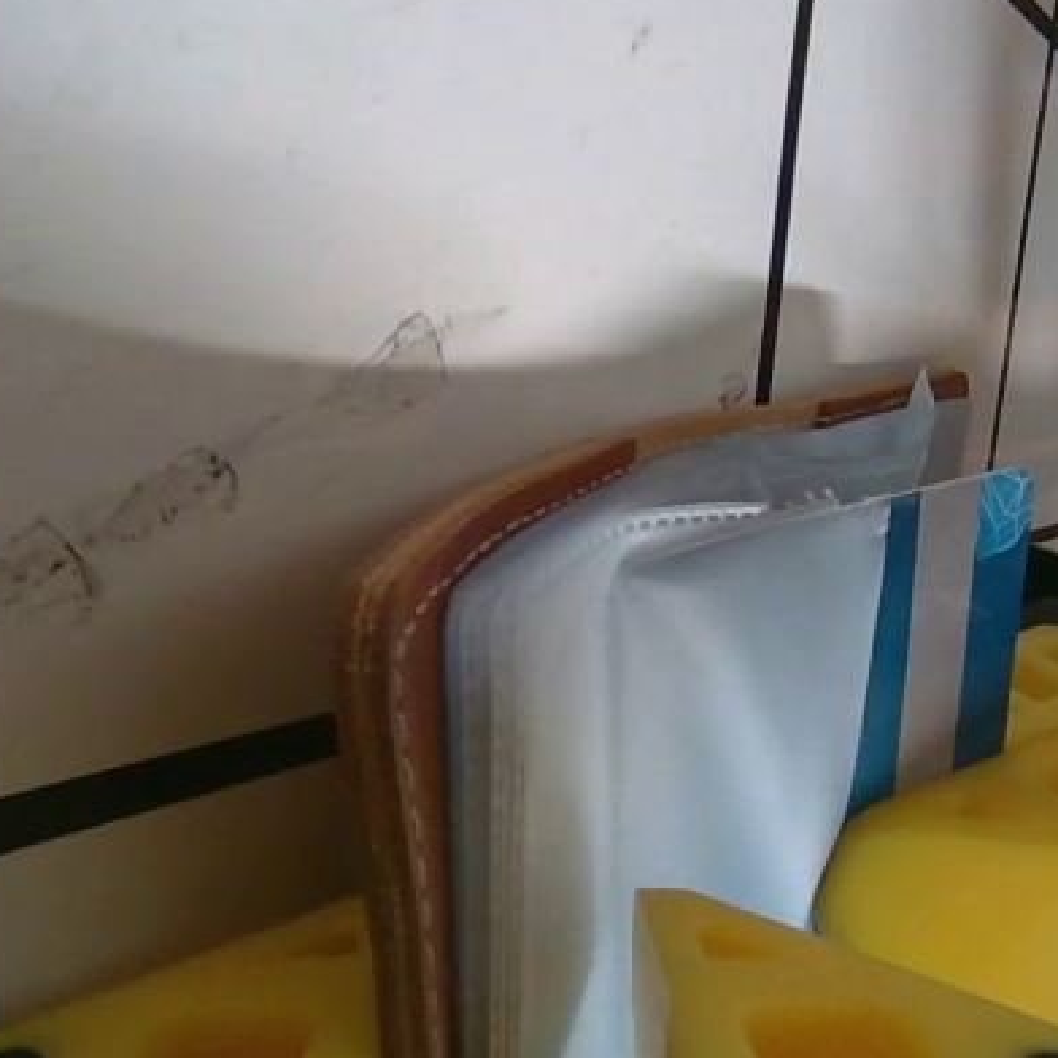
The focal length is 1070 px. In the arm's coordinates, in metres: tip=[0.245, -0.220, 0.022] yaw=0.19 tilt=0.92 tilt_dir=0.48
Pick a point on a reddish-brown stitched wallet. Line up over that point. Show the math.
Reddish-brown stitched wallet: at (395, 678)
Going straight down, the gripper lands at: (534, 937)
Error right in the image ≈ -0.018 m
Error up in the image ≈ 0.029 m
Image right, in the arm's axes = (cos(yaw), sin(yaw)) = (cos(0.19), sin(0.19)) = (0.982, 0.189)
Image up, in the arm's axes = (-sin(yaw), cos(yaw)) = (-0.189, 0.982)
Move = error right × image right + error up × image up = -0.018 × (0.982, 0.189) + 0.029 × (-0.189, 0.982) = (-0.023, 0.025) m
Target = tip + move = (0.245, -0.220) + (-0.023, 0.025) = (0.222, -0.195) m
Length of the move = √((-0.023)² + 0.025²) = 0.034 m
Lined up before moving (within 0.02 m)? 0.034 ≥ 0.02, so no
